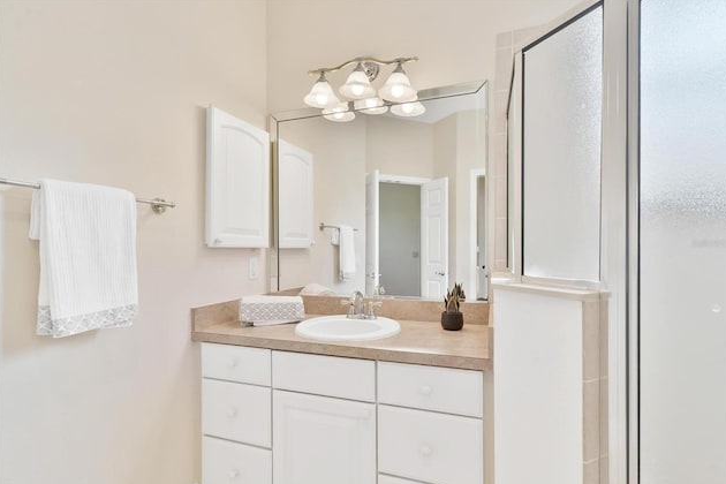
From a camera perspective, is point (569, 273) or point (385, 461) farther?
point (385, 461)

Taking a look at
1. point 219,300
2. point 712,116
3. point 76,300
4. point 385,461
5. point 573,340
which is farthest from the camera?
point 219,300

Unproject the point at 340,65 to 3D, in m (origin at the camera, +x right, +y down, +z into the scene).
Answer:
(-0.13, -0.99, 2.03)

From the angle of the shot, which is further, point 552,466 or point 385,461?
point 385,461

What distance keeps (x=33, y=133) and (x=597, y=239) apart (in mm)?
1569

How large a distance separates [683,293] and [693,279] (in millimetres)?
34

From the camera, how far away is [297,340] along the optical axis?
147cm

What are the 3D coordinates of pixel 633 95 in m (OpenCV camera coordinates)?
(0.63, -0.34, 0.84)

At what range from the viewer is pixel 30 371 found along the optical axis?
1.04 m

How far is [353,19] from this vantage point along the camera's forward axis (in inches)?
78.5

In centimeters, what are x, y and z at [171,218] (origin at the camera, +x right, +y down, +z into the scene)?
(-80, -10, 150)

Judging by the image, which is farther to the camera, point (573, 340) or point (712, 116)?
point (573, 340)

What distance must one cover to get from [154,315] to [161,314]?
31 mm

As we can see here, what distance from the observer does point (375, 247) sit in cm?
199

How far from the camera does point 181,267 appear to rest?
155cm

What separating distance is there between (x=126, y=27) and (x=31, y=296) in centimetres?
98

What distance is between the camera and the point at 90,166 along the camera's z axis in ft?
3.94

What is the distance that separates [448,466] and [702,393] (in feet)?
2.68

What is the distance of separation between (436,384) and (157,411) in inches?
43.8

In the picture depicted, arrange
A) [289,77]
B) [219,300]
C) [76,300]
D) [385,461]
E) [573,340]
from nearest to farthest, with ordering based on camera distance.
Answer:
[573,340]
[76,300]
[385,461]
[219,300]
[289,77]

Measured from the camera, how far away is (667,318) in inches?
30.5

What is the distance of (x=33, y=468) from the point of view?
1.05 metres

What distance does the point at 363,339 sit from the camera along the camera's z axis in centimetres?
146
